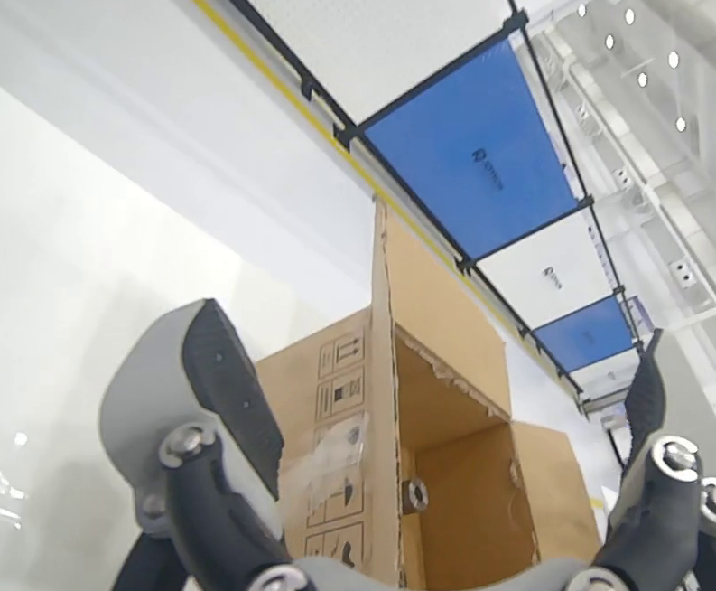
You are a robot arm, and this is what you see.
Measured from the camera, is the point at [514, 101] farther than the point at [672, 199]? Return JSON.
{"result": false}
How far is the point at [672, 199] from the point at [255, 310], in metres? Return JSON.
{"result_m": 9.09}
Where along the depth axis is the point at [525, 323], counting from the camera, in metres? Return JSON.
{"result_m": 4.28}
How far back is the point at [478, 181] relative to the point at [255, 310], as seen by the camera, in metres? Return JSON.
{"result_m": 2.39}
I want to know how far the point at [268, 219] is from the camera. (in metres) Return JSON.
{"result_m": 1.72}
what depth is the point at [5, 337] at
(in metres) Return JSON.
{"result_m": 0.31}
